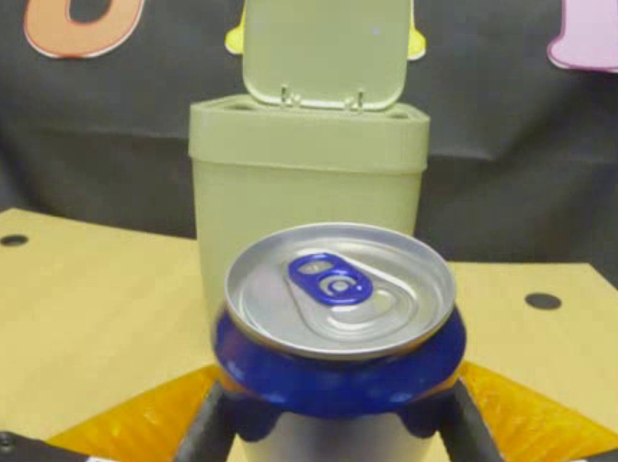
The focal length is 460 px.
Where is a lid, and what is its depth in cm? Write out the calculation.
Location: (322, 0)
Opposite edges: (245, 27), (409, 35)
Span in the image = √((409 − 245)² + (35 − 27)²) = 164 px
Actual span ≈ 18.8 cm
Distance from the camera = focal length × actual span ÷ span in the image = 460 × 18.8 ÷ 164 = 52.7 cm
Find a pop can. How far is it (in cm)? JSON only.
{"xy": [335, 333], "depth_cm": 9.2}
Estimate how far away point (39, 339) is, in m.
0.40
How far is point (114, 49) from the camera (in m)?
0.74
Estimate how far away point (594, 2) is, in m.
0.63
